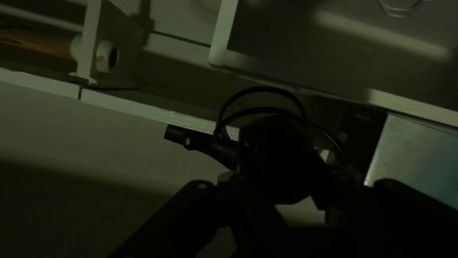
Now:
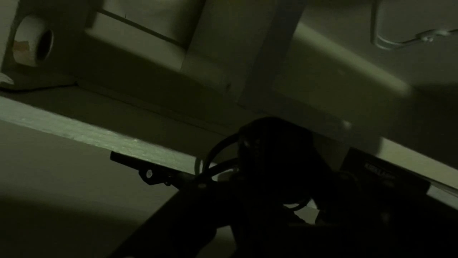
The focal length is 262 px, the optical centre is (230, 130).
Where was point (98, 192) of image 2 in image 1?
hidden
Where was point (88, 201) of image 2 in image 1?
hidden
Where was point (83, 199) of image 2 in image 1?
hidden
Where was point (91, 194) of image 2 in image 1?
hidden
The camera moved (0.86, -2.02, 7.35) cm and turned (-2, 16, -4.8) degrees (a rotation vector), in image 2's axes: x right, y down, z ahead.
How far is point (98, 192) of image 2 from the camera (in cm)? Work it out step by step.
Same point in image 1: hidden, so can't triangulate
Estimated depth ≈ 54.2 cm
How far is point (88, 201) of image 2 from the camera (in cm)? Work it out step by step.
Same point in image 1: hidden, so can't triangulate
Estimated depth ≈ 54.2 cm
